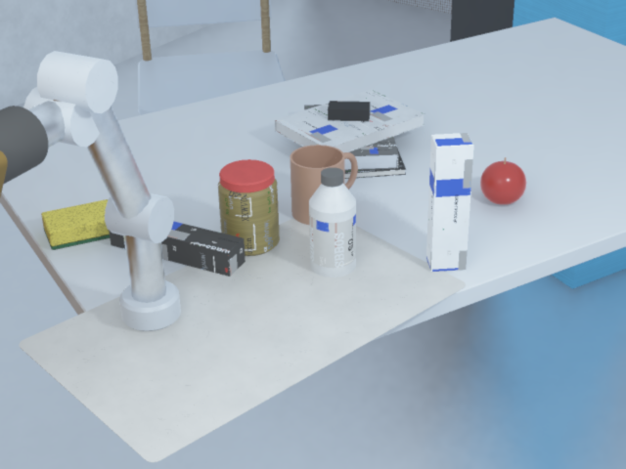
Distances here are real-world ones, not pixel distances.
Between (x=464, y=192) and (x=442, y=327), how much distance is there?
59.59 inches

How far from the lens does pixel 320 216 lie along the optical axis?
4.462 ft

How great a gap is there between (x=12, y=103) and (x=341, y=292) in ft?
10.237

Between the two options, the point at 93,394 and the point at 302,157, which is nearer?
the point at 93,394

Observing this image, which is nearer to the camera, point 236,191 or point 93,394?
point 93,394

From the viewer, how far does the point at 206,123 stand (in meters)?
1.842

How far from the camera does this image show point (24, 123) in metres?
1.017

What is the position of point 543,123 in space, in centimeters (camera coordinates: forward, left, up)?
(181.5, -39.8, 19.2)

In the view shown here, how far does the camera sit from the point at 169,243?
1.430m

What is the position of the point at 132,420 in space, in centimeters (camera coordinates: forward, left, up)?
(115.8, 19.9, -20.5)

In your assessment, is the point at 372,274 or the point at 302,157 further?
the point at 302,157

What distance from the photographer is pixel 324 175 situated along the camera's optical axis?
1351mm

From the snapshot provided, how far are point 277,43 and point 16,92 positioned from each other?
3.969ft

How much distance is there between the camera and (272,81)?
3146mm

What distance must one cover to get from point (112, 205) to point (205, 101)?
2.365 feet

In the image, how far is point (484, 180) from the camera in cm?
154.6

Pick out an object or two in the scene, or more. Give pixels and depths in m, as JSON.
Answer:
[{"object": "bottle", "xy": [333, 226], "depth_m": 1.362}, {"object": "jar", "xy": [249, 204], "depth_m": 1.405}]

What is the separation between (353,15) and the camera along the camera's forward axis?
16.645ft
